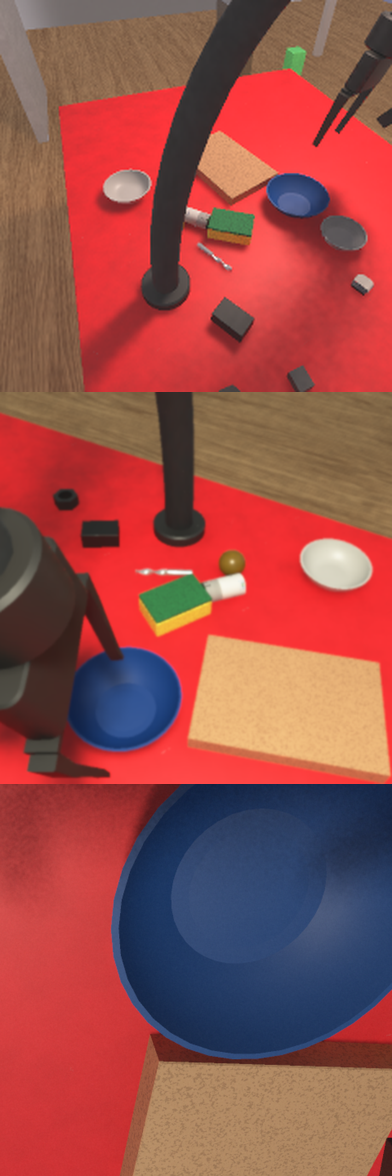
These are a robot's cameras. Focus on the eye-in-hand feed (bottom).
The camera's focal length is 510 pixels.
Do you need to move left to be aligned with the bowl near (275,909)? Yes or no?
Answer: No.
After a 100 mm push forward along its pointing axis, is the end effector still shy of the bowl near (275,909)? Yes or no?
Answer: Yes.
